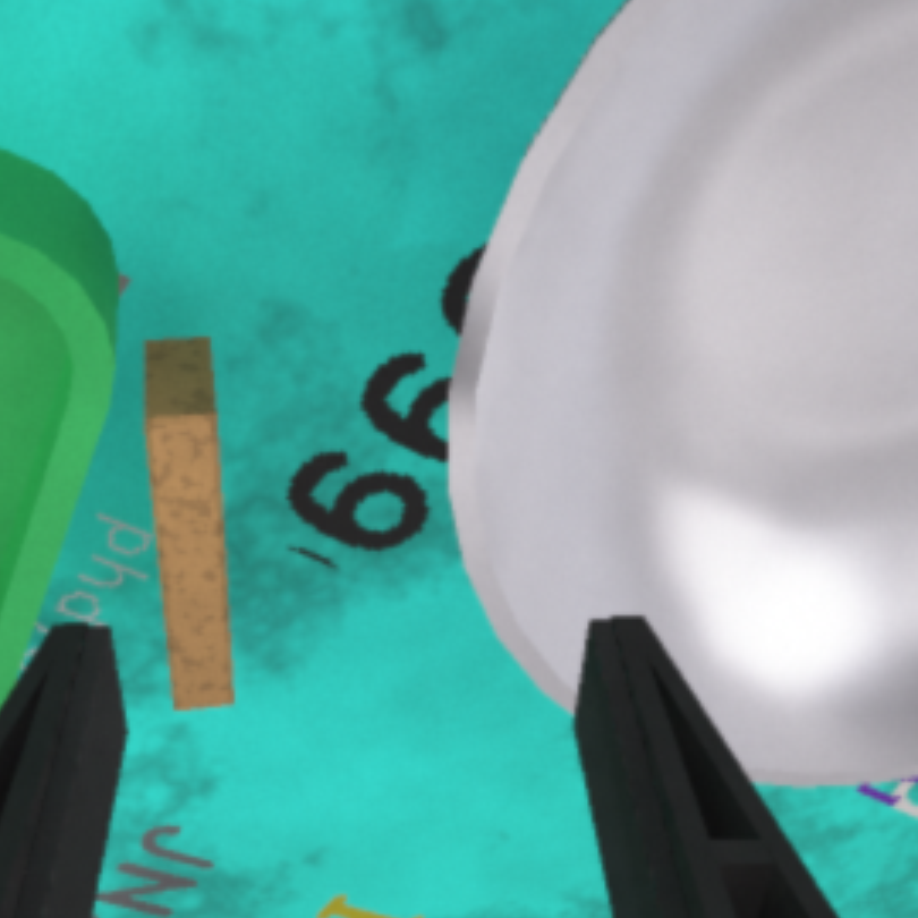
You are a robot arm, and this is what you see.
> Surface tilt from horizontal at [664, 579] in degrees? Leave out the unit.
46
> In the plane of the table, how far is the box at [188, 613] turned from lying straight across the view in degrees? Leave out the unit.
86
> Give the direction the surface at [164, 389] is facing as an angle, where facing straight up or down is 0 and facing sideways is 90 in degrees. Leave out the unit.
90
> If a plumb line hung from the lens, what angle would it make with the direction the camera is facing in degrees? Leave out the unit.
39
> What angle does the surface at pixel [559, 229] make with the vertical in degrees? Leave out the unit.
45
